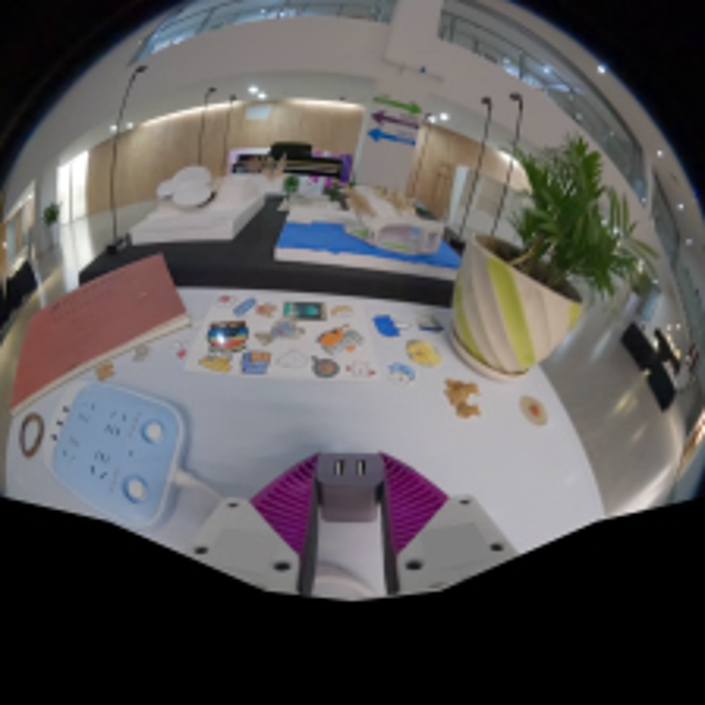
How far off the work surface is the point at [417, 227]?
Its height is 3.0 in.
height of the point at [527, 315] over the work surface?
It's 4.6 in up.
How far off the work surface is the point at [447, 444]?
Its height is 0.0 in.
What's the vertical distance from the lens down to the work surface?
The camera is at 8.5 in.
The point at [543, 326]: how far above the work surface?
Its height is 4.4 in.
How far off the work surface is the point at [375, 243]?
Its height is 0.7 in.
